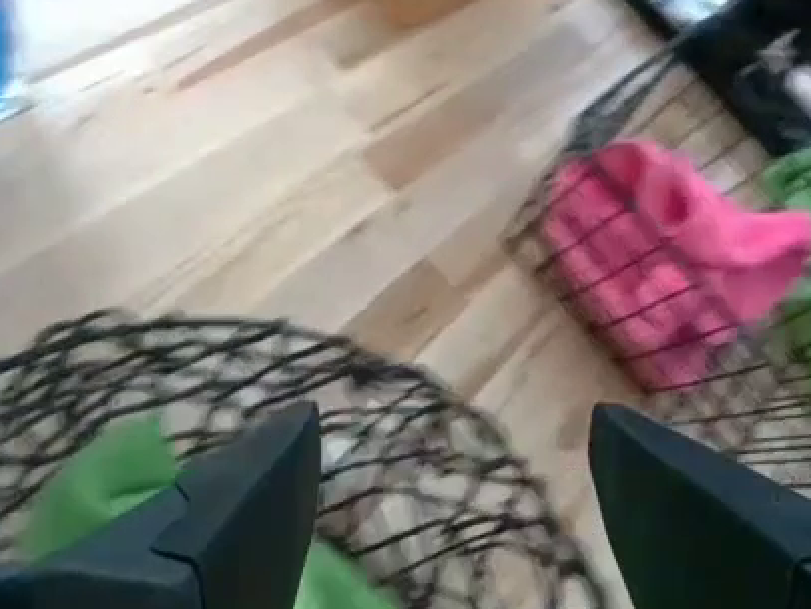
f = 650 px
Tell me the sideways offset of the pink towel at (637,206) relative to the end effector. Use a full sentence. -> With respect to the gripper tips, the lateral displacement of the pink towel is 14.0 cm to the right.
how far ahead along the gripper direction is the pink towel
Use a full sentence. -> The remaining forward travel before the fingers are even with the pink towel is 32.5 cm.
